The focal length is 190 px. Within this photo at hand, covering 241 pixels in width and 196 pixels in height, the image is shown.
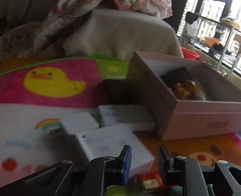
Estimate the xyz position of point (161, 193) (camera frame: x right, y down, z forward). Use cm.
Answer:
(4.2, 10.3, 18.2)

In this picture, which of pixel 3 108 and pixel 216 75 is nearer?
pixel 3 108

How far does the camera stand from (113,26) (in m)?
0.474

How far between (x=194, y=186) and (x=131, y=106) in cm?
22.5

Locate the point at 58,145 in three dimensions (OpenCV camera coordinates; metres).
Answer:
(-0.075, 0.056, 0.213)

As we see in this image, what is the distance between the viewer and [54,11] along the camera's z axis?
47.8cm

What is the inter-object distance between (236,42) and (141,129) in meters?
2.274

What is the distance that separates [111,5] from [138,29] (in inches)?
4.24

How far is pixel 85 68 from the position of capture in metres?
0.420

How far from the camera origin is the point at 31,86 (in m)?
0.310

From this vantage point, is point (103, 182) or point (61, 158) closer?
point (103, 182)

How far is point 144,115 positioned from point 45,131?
143 mm

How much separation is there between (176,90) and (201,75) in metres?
0.120

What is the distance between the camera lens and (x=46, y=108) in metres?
0.268

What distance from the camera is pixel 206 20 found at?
2.254 meters

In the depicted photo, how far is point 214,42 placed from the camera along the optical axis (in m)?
2.067

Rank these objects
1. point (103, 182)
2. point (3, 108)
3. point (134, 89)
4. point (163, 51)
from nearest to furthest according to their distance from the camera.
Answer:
point (103, 182)
point (3, 108)
point (134, 89)
point (163, 51)

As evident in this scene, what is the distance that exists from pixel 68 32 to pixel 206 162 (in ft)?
1.556

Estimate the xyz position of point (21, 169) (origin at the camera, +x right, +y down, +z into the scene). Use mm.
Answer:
(-108, 74, 171)

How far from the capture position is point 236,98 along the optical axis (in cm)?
33.8

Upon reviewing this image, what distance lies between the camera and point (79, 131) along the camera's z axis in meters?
0.214

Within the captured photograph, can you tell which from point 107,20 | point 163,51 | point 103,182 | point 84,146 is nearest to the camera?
point 103,182

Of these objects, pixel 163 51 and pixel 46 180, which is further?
pixel 163 51
